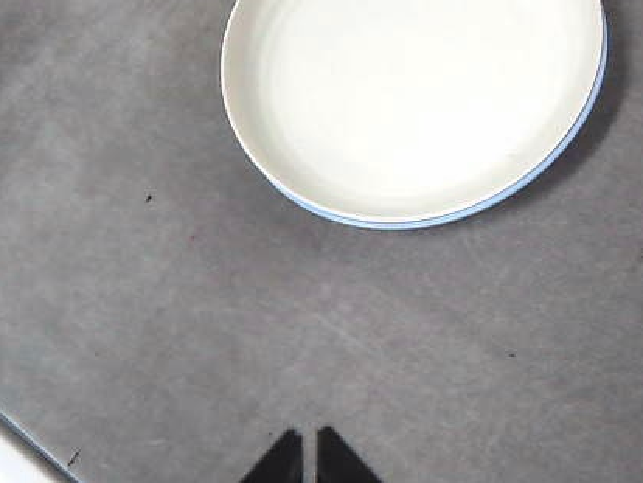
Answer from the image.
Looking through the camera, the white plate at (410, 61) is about 0.41 m away.
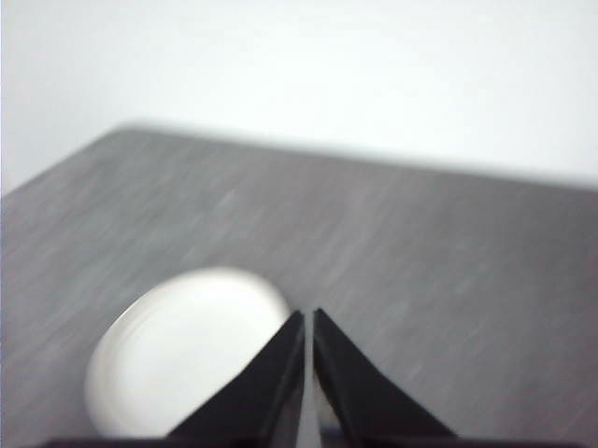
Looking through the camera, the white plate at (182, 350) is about 0.48 m away.
